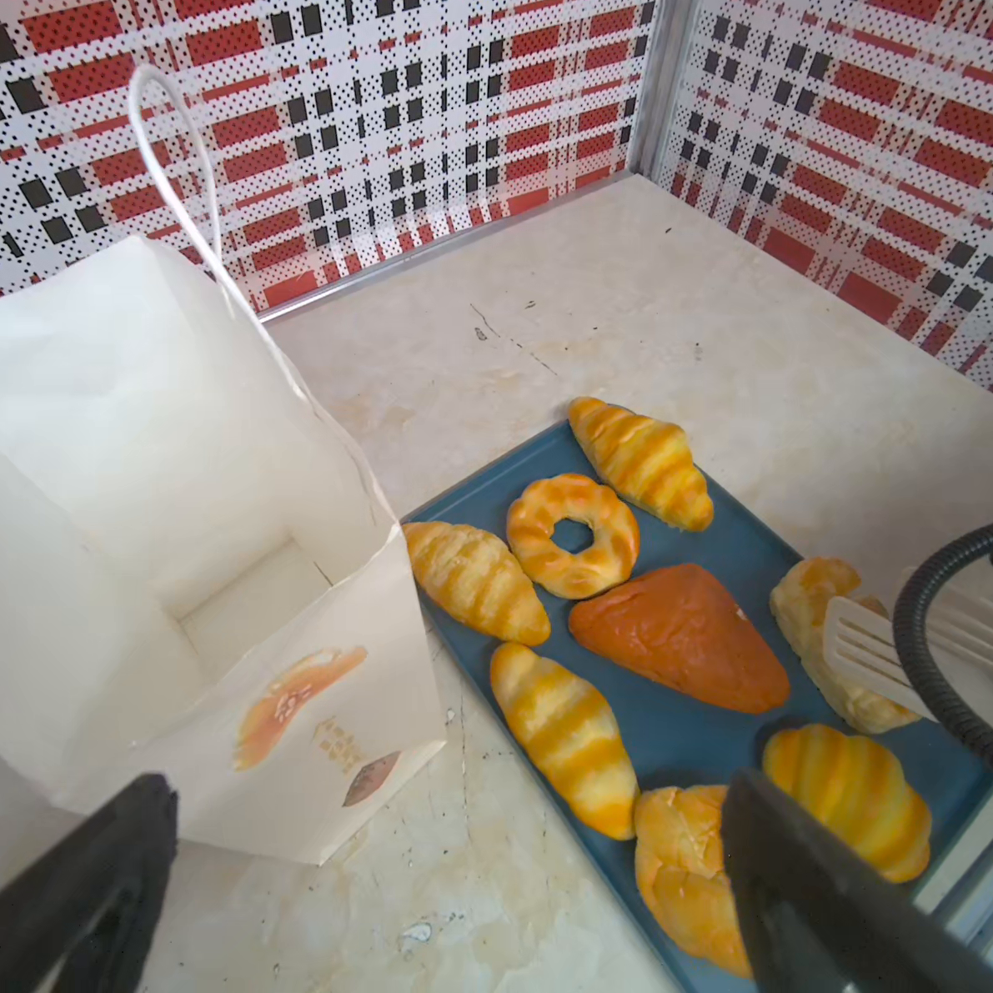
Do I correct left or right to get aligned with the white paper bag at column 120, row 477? left
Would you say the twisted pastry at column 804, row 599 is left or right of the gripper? right
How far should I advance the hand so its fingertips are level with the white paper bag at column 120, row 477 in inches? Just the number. 9.7
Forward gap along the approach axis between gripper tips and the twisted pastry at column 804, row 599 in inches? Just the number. 10.1
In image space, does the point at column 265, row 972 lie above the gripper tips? no
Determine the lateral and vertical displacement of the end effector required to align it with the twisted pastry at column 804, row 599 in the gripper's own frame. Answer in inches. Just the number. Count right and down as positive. (10.1, 6.2)
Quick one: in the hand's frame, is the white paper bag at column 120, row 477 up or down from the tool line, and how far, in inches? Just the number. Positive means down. 2.3
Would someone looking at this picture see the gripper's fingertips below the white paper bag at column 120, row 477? yes
